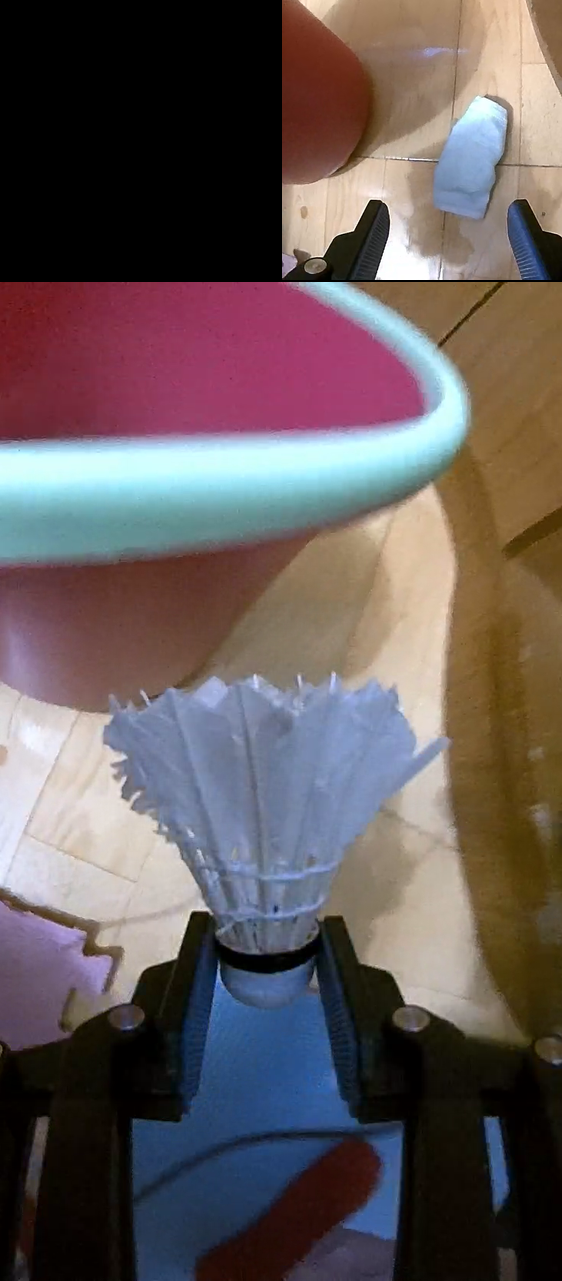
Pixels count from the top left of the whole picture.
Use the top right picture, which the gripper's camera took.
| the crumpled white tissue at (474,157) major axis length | 129 millimeters |
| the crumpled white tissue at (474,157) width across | 60 millimeters |
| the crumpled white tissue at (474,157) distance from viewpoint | 313 millimeters |
